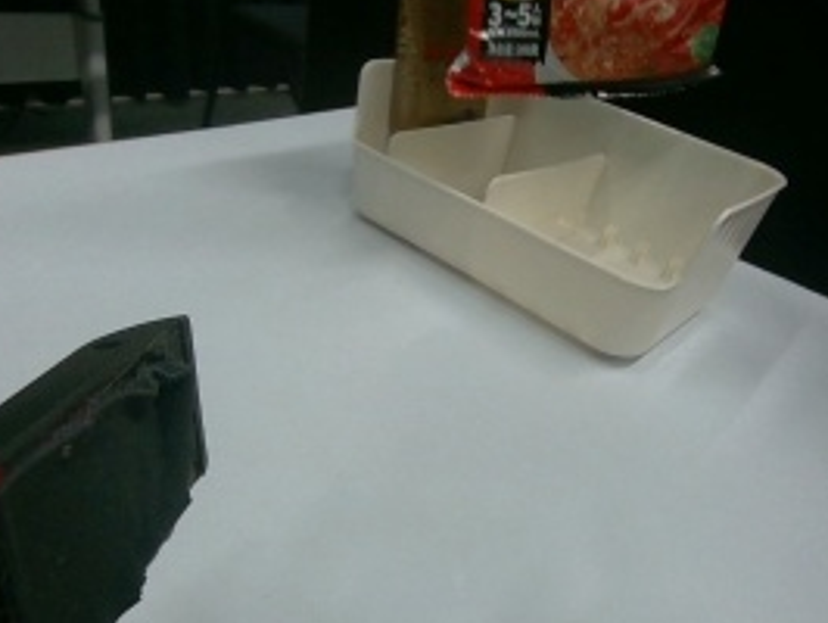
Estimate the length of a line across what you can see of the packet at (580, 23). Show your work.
True size ≈ 13.3 cm
Opposite edges: (468, 23), (720, 23)
Size in pixels = 720 − 468 = 252 px
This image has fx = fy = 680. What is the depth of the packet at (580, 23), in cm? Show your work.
Depth = focal length × true size / size in pixels = 680 × 13.3 / 252 = 35.9 cm
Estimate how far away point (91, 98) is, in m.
1.642
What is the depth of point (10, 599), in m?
0.056
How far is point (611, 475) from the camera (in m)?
0.285
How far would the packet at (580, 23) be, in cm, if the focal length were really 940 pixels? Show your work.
Depth = focal length × true size / size in pixels = 940 × 13.3 / 252 = 49.6 cm
